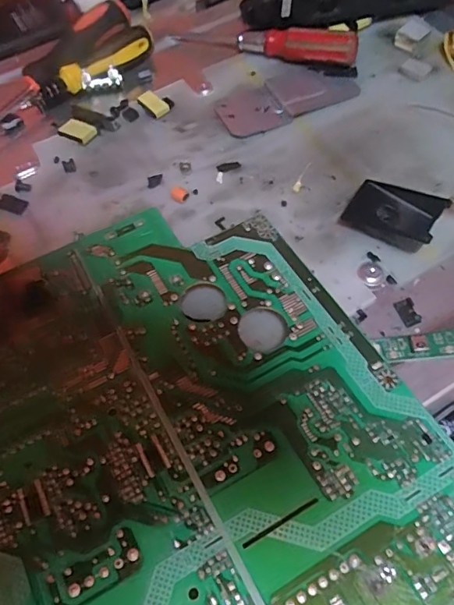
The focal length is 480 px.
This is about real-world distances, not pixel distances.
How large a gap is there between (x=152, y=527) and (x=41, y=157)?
242 millimetres

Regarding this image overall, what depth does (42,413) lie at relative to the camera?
21.9 cm

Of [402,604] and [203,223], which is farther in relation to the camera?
[203,223]

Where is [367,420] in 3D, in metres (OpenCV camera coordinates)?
(0.061, 0.051, 0.208)

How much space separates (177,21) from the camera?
0.362 meters

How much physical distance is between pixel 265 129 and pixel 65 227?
0.142 metres

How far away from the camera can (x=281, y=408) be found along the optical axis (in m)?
0.214

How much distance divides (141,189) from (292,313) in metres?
0.131

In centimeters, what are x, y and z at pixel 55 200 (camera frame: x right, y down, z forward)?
(-10.8, -6.4, 30.3)

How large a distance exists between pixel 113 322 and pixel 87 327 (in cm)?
1.3

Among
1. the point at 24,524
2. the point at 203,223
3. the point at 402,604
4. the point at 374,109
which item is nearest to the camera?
the point at 402,604

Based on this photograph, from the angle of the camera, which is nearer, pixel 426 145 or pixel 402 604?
pixel 402 604

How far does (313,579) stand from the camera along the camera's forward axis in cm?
17.9

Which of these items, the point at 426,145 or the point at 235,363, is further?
the point at 426,145

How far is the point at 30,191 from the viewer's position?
1.000 ft

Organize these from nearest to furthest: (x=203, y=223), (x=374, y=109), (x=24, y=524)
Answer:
(x=24, y=524) → (x=203, y=223) → (x=374, y=109)

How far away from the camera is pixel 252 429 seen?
0.210 metres

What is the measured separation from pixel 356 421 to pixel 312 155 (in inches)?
6.72

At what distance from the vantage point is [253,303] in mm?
242

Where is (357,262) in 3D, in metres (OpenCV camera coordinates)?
(0.072, -0.022, 0.264)

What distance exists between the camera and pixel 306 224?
279 mm

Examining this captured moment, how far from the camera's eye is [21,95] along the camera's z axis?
32.6 centimetres

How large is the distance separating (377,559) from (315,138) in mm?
238
